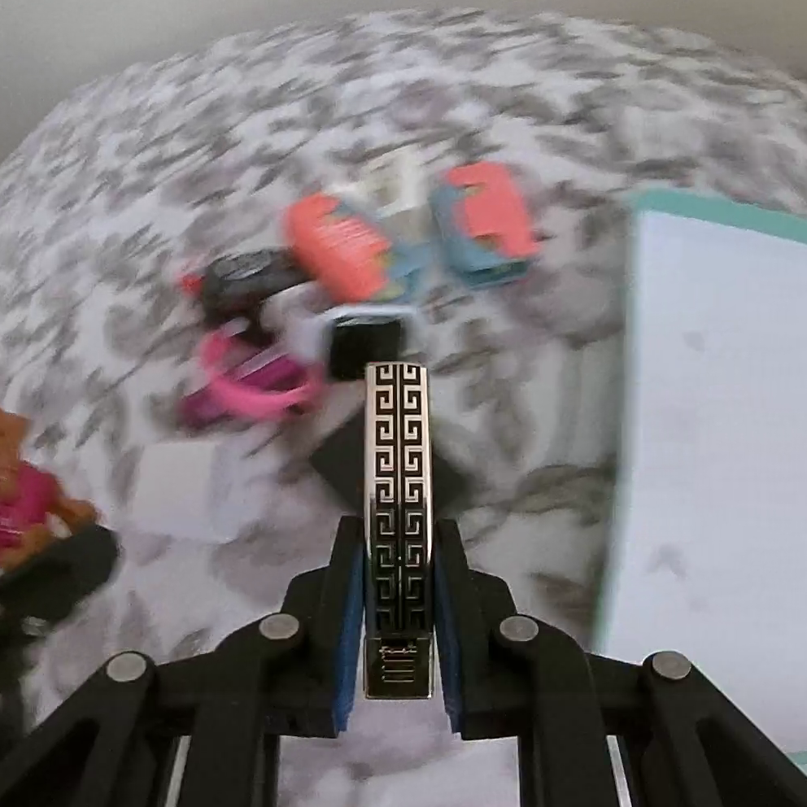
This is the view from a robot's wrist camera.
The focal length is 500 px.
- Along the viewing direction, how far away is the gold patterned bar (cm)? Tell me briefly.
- Looks like 12.0 cm.
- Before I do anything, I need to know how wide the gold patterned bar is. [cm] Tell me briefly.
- Best guess: 1.5 cm.
